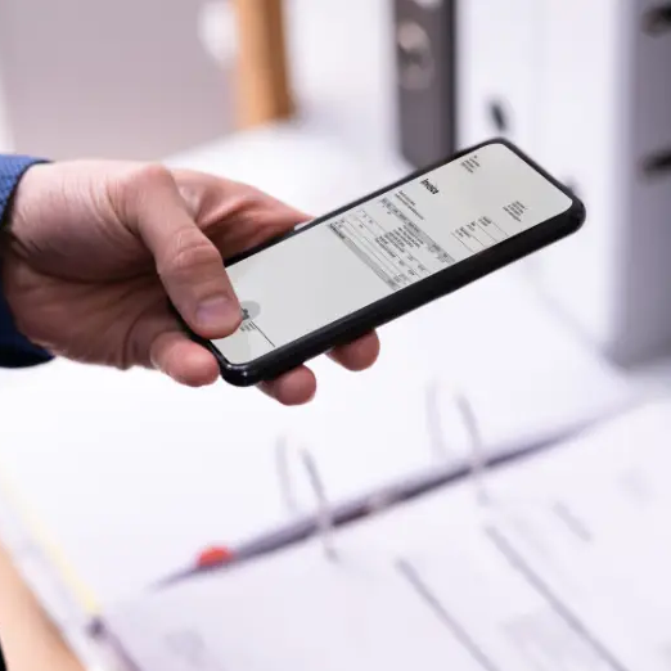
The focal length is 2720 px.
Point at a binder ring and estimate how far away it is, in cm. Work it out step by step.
Pixel: (314, 485)
Edges: (282, 436), (336, 555)
Apparent span = sqrt((336 - 282)^2 + (555 - 436)^2) = 131 px
Actual span: about 6.3 cm
Distance = focal length * actual span / apparent span = 2720 * 6.3 / 131 = 130.8 cm
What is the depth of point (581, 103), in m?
1.356
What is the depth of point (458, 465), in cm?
134.7
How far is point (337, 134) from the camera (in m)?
1.661
